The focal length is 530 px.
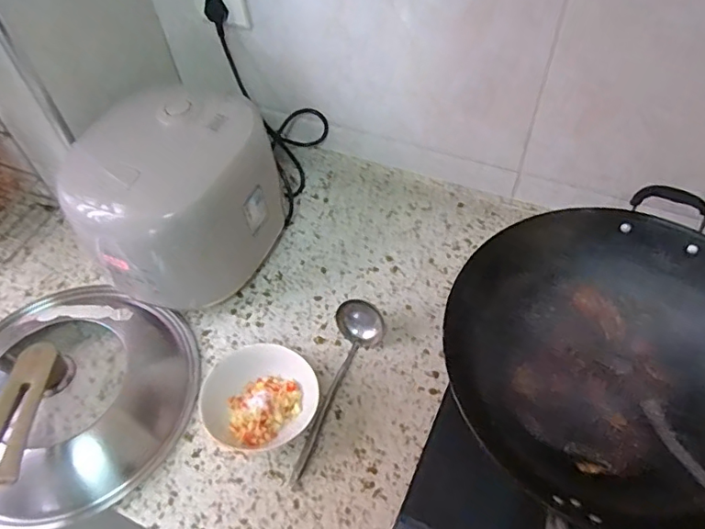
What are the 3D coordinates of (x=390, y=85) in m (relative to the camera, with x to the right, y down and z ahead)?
(0.054, -0.252, 0.750)

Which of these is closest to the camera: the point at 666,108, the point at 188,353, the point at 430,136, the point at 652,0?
the point at 652,0

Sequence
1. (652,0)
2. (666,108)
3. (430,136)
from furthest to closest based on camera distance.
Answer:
(430,136) → (666,108) → (652,0)

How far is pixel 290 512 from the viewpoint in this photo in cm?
59.2

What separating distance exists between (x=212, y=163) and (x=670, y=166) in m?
0.554

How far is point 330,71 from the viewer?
76.7 centimetres

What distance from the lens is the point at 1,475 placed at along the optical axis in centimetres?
51.7

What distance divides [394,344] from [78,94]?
57.6 cm

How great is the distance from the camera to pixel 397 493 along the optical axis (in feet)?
1.954

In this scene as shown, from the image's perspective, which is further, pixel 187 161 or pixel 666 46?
pixel 187 161

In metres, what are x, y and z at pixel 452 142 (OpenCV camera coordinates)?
(0.147, -0.180, 0.785)

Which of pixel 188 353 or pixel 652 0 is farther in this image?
pixel 188 353

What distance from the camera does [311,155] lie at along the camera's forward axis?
0.899 meters

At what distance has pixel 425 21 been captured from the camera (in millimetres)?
652

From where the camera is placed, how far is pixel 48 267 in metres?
0.826

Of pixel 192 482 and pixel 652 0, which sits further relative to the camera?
pixel 192 482

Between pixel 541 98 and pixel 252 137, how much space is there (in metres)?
0.366

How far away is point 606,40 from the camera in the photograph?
57.6cm

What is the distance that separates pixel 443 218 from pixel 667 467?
0.453m

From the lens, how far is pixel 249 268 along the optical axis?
2.451ft

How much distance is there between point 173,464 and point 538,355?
44.0 cm

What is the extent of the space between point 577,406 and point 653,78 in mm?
367

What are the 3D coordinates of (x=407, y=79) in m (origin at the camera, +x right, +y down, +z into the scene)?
(0.075, -0.254, 0.731)
